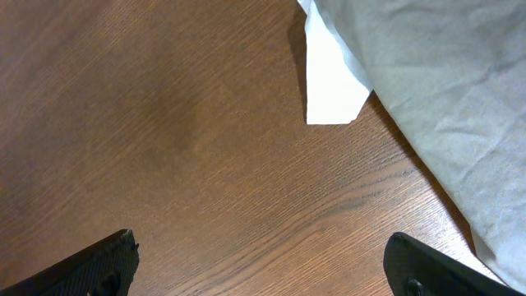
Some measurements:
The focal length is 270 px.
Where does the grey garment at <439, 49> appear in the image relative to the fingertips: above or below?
above
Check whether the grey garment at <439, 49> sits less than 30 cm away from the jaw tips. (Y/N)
Y
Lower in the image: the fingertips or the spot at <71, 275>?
the spot at <71, 275>
